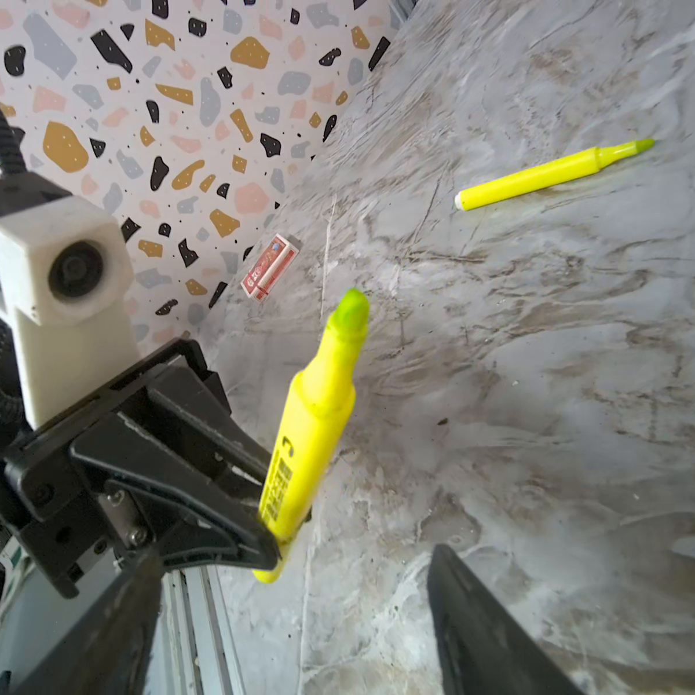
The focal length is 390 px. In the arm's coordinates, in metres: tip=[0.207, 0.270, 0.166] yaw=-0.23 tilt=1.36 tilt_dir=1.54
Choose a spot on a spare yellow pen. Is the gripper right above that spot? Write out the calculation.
Spare yellow pen: at (553, 175)
Spot straight below the gripper: (532, 658)
Error right in the picture: about 0.129 m
Error up in the picture: about 0.234 m
Picture right, in the arm's axes = (cos(yaw), sin(yaw)) = (cos(-0.23), sin(-0.23)) = (0.974, -0.228)
Picture up, in the arm's axes = (-sin(yaw), cos(yaw)) = (0.228, 0.974)
Move = error right * picture right + error up * picture up = 0.129 * (0.974, -0.228) + 0.234 * (0.228, 0.974) = (0.179, 0.199) m
Target = tip + move = (0.207, 0.270) + (0.179, 0.199) = (0.386, 0.469) m
Length of the move = sqrt(0.179^2 + 0.199^2) = 0.268 m
Lined up (within 0.02 m)? 0.268 >= 0.02, so no
